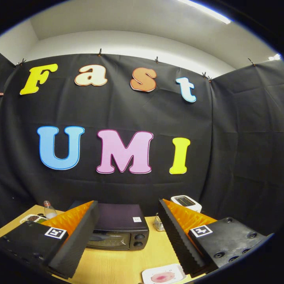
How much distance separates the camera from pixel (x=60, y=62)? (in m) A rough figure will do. 0.75 metres
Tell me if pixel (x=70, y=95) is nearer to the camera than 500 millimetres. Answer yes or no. no
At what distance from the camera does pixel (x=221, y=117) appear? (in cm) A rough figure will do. 105 centimetres
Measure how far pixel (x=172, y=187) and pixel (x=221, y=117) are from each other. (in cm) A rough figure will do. 85 centimetres
